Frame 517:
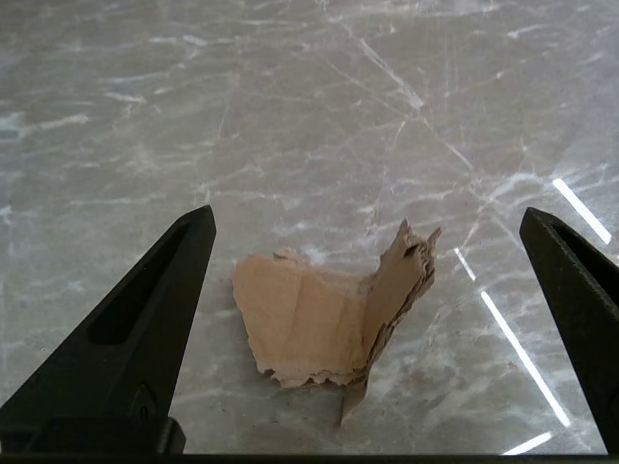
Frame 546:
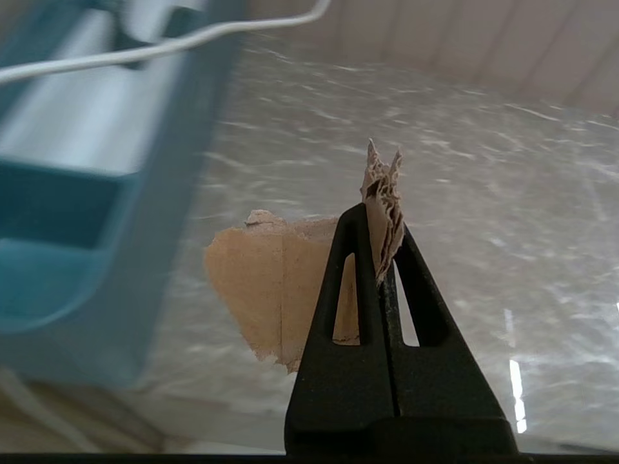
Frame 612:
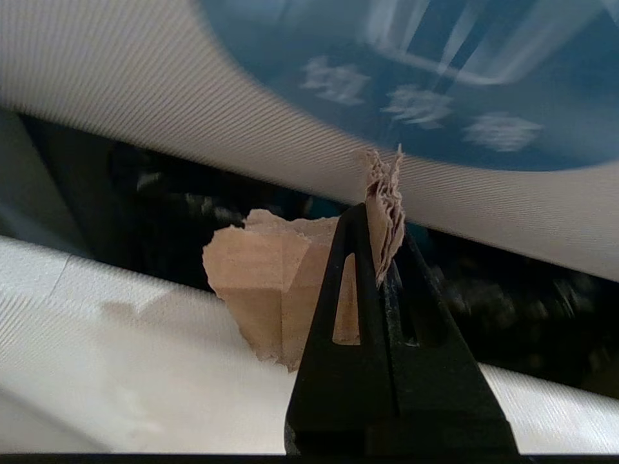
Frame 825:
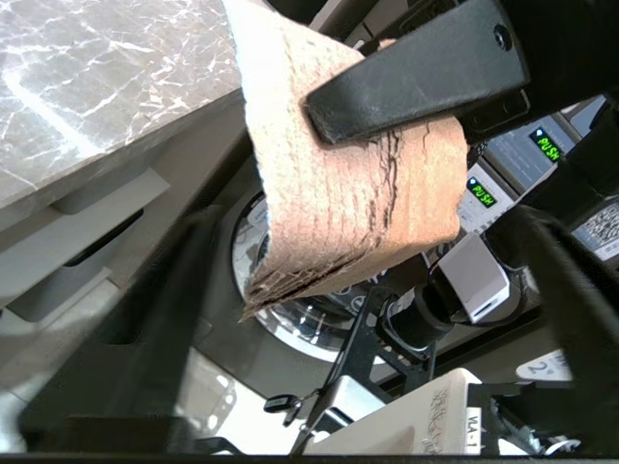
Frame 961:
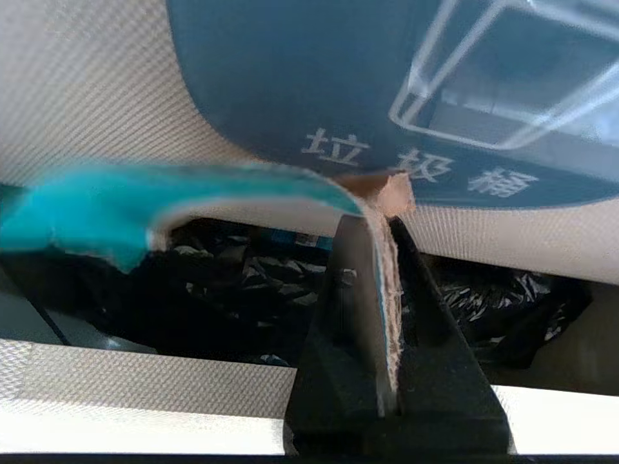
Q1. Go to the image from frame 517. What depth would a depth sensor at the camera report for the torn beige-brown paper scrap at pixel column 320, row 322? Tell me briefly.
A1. Maybe 17.5 cm.

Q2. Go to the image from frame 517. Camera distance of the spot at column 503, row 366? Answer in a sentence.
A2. The camera is 16.6 cm from the spot at column 503, row 366.

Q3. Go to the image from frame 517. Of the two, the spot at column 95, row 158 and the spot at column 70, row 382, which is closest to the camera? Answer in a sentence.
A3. The spot at column 70, row 382 is nearer.

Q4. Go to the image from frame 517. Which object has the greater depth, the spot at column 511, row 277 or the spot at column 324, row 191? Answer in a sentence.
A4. The spot at column 324, row 191 is further.

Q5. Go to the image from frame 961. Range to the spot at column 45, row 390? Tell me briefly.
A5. Roughly 11.7 cm.

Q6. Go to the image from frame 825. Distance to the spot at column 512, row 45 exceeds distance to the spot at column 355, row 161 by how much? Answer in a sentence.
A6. I'd say 2.6 cm.

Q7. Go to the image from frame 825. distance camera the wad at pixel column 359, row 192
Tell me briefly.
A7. Approximately 8.5 cm.

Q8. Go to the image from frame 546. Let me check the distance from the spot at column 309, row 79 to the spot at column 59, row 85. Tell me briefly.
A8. Estimated: 36.0 cm.

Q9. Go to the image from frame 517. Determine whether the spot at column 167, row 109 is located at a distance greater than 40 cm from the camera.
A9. nope

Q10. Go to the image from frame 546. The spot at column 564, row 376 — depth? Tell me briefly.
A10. Roughly 40.9 cm.

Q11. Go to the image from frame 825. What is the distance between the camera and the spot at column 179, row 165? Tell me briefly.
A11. 93.3 cm or so.

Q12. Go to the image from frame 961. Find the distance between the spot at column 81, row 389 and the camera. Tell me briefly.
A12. About 11.9 cm from the camera.

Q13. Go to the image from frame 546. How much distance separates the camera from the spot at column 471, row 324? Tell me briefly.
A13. About 42.6 cm from the camera.

